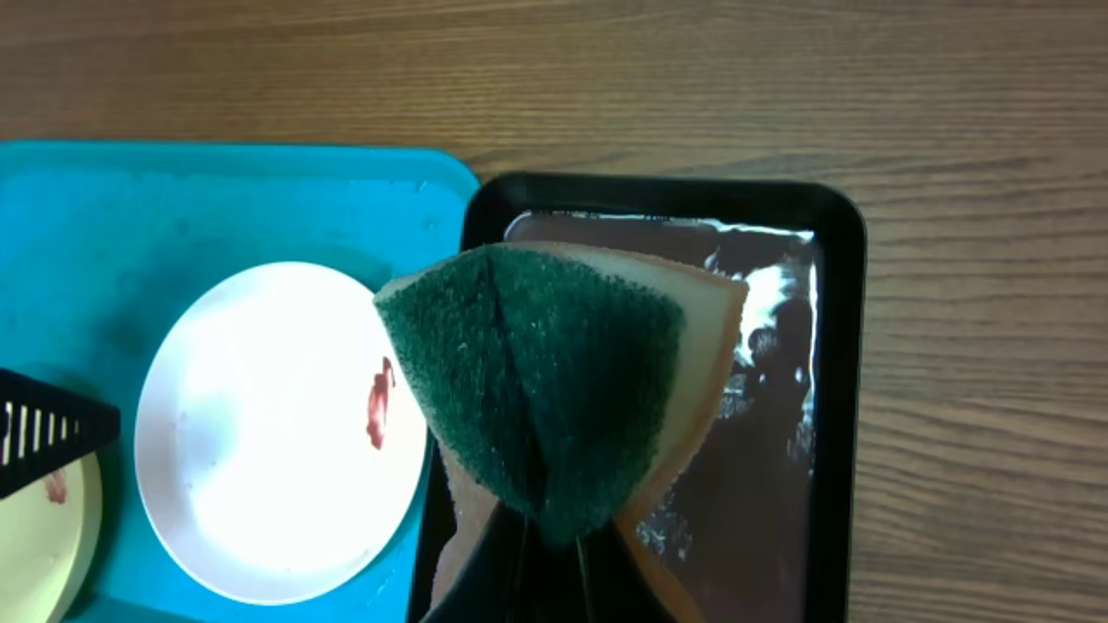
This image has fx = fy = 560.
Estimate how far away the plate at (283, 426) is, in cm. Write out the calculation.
True size: about 18.8 cm
Opposite edges: (211, 289), (335, 586)
Size in pixels = sqrt((335 - 211)^2 + (586 - 289)^2) = 322 px
Distance = focal length * true size / size in pixels = 560 * 18.8 / 322 = 32.7 cm
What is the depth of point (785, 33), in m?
0.305
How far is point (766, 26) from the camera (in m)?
0.308
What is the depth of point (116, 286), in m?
0.375
